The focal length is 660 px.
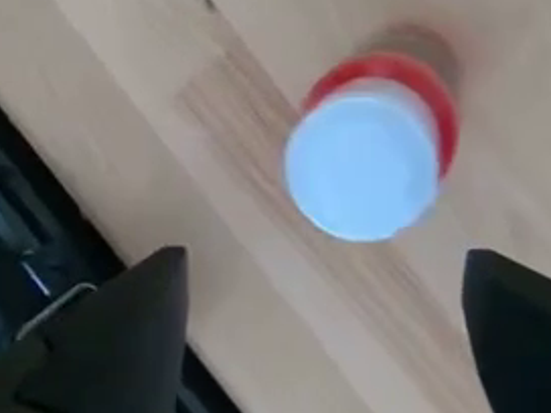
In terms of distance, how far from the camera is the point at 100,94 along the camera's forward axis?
237mm

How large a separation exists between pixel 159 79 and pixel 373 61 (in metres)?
0.11

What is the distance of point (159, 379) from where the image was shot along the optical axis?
89 millimetres

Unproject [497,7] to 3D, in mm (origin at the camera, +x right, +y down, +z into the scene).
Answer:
(66, -59, 192)

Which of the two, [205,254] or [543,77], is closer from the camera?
[543,77]

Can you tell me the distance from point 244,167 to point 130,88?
0.163 ft

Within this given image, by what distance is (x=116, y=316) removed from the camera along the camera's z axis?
0.08 m

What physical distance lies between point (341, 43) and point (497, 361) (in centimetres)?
13.6

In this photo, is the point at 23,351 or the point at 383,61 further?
the point at 383,61

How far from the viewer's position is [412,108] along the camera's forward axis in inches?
4.64

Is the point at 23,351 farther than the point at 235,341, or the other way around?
the point at 235,341

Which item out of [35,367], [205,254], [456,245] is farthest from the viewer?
[205,254]

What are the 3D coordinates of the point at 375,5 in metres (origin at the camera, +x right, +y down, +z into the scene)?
(0.031, -0.063, 0.201)

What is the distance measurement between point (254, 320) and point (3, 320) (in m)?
0.09

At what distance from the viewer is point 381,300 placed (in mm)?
236

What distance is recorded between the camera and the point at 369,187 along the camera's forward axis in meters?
0.12

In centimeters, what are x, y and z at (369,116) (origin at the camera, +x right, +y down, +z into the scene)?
(1.6, -1.6, 11.3)

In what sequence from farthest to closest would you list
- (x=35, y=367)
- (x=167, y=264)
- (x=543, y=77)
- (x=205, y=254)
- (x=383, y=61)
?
(x=205, y=254) > (x=543, y=77) > (x=383, y=61) > (x=167, y=264) > (x=35, y=367)

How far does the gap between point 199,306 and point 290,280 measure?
40 mm

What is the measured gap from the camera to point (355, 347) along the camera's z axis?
24.6 cm

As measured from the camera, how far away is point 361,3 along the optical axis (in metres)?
0.20

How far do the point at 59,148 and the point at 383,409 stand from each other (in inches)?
6.21

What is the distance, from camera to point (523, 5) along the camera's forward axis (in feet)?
0.62
